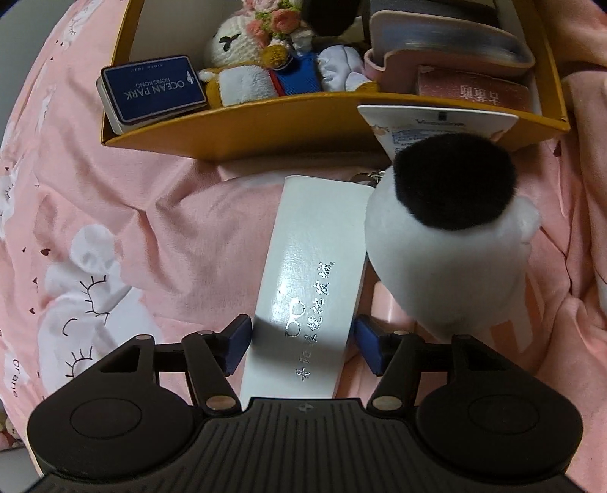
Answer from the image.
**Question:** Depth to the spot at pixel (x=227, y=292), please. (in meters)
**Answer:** About 0.156 m.

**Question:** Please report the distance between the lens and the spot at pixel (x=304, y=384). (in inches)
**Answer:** About 5.1 in.

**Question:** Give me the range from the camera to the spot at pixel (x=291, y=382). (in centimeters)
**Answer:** About 13.1 cm.

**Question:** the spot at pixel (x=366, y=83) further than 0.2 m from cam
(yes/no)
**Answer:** No.

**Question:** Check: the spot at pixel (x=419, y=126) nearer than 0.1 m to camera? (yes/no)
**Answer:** Yes.

